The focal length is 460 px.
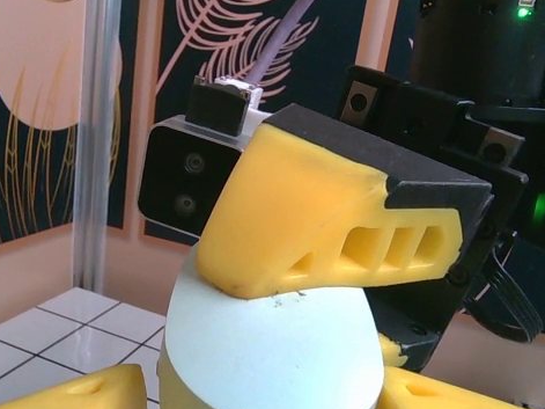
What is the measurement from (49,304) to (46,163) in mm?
225

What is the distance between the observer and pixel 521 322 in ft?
0.571

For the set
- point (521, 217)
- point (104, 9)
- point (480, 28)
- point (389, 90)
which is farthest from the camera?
point (104, 9)

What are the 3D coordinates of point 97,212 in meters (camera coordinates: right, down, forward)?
(-0.311, 0.015, 0.796)

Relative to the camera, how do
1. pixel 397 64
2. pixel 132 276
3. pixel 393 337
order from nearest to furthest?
pixel 393 337 → pixel 397 64 → pixel 132 276

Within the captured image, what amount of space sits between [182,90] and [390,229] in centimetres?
68.6

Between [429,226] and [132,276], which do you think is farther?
[132,276]

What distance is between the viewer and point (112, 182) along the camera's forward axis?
0.796 metres

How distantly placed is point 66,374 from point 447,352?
1.765 ft

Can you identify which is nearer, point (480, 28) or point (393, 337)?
point (393, 337)

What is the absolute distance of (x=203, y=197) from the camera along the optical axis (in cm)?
18.1

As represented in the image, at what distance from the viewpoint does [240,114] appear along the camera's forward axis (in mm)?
180

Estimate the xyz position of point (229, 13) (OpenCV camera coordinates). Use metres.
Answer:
(-0.065, -0.287, 0.694)

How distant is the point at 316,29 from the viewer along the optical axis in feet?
2.189

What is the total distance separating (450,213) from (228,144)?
0.304ft

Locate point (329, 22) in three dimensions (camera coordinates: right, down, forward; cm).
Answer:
(7.9, -25.7, 66.2)

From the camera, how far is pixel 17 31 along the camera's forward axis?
600mm

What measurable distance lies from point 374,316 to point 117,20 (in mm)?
743

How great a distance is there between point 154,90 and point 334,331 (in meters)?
0.727

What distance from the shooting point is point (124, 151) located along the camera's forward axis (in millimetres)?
780

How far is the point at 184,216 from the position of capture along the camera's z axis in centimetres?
18.5

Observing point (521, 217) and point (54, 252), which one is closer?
point (521, 217)

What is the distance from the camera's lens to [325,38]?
66.6 centimetres
